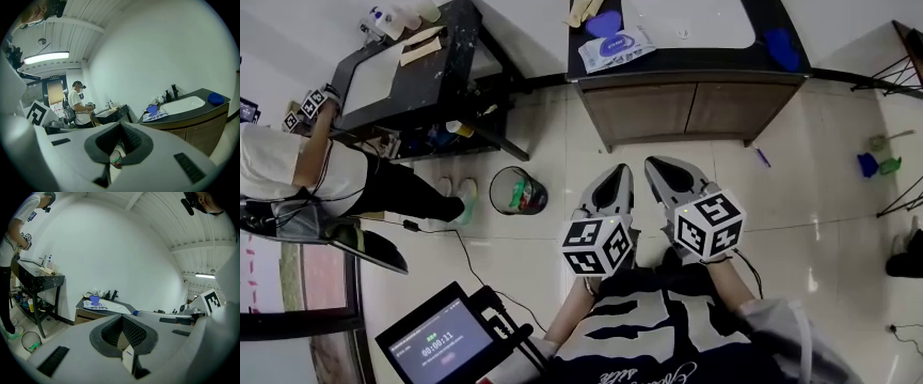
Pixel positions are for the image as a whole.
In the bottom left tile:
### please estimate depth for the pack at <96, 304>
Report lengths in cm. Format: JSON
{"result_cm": 47}

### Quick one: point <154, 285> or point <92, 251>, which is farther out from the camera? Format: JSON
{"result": "point <154, 285>"}

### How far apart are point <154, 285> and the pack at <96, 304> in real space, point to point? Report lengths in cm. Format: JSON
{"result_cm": 127}

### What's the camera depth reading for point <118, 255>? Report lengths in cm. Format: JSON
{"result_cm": 86}

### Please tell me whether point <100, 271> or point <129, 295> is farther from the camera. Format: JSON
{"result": "point <129, 295>"}

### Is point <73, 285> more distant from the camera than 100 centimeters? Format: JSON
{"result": false}

